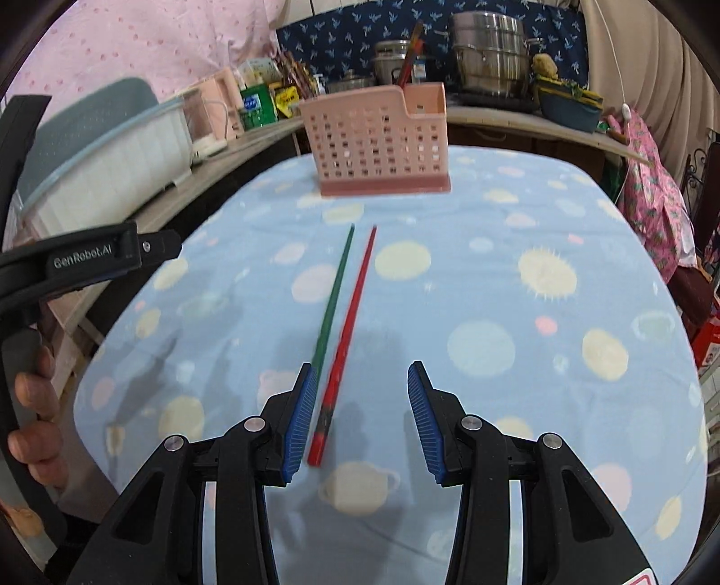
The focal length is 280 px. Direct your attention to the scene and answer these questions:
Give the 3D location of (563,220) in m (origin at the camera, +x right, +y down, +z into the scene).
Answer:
(0.241, -0.099, 0.261)

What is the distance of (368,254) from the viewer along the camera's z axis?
0.27 metres

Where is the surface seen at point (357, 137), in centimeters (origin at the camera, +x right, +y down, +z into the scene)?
(-0.5, -20.6, 30.4)

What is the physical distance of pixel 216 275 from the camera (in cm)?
29.7

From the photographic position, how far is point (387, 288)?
23.3 centimetres

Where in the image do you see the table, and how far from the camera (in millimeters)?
(518,405), 145 millimeters

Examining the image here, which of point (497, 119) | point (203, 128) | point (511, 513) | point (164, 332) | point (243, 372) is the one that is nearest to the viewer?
point (511, 513)

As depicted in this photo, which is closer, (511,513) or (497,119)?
(511,513)

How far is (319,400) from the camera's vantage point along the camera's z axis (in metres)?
0.17

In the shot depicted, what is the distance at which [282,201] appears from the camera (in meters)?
0.40

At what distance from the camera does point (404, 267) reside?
24.7 centimetres

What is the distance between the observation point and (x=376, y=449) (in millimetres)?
146

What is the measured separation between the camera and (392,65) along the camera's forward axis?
71.8cm

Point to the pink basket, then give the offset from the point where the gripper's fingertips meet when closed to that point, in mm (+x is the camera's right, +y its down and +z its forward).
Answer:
[376,140], offset (17, -240, 178)

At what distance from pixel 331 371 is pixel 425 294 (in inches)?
3.76

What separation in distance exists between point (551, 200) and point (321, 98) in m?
0.33

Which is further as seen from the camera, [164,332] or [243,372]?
[164,332]

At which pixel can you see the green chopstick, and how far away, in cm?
(335, 288), 24.1 cm

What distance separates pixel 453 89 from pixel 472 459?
4.568ft

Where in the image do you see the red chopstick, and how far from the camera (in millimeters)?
(349, 333), 206 millimeters

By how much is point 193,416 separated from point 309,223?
0.25m
